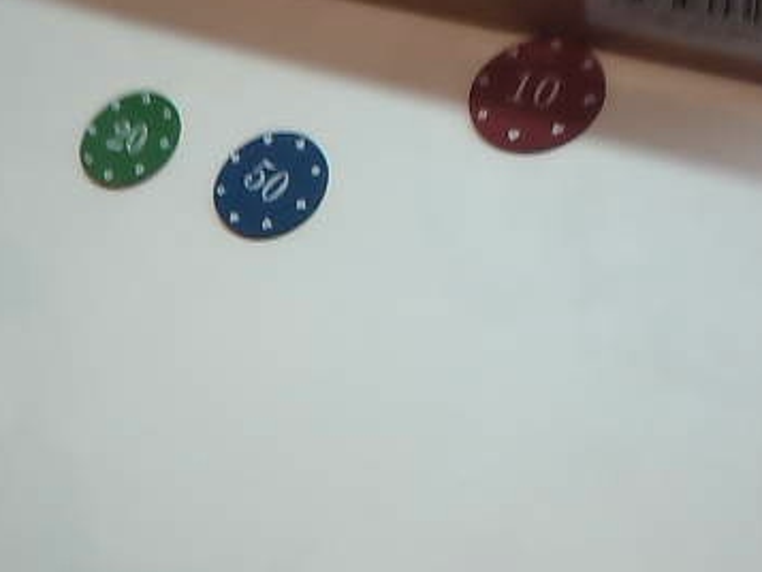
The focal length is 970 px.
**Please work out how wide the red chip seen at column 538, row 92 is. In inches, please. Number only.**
1.5

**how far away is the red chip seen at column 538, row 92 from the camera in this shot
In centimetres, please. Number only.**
28.9

